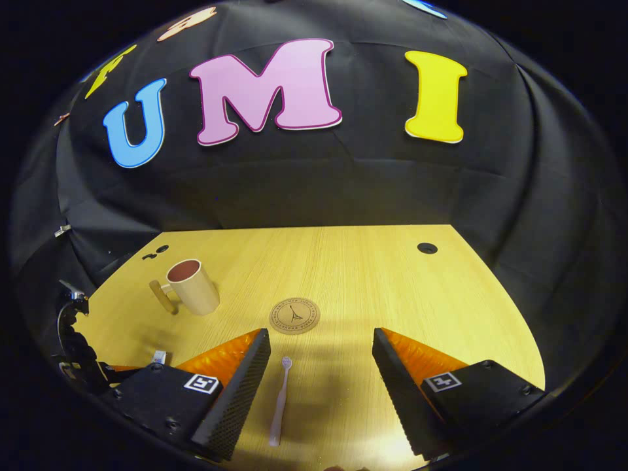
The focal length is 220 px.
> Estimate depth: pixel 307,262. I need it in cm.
48.7 cm or so.
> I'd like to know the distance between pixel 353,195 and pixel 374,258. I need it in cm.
Roughly 19.8 cm in a straight line.
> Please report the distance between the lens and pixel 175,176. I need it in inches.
It's about 20.6 in away.
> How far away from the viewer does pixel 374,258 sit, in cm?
Estimated at 47.4 cm.
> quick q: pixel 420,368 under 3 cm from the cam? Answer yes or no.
No.
